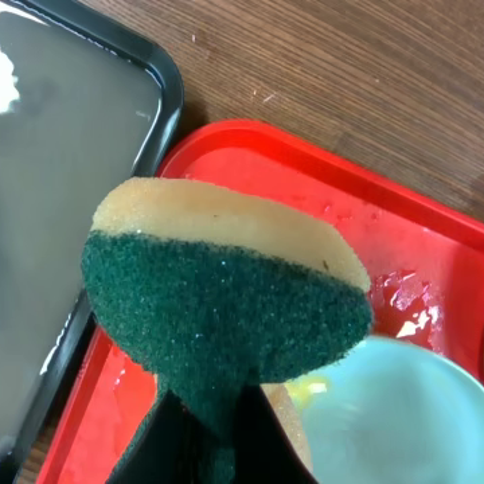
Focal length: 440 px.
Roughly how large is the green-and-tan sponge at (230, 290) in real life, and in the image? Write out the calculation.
True size ≈ 5.3 cm
Endpoints: (124, 184), (309, 370)
Size in pixels = √((309 - 124)² + (370 - 184)²) = 262 px
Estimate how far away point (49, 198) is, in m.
0.23
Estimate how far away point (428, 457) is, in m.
0.29
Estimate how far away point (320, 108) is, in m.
0.25
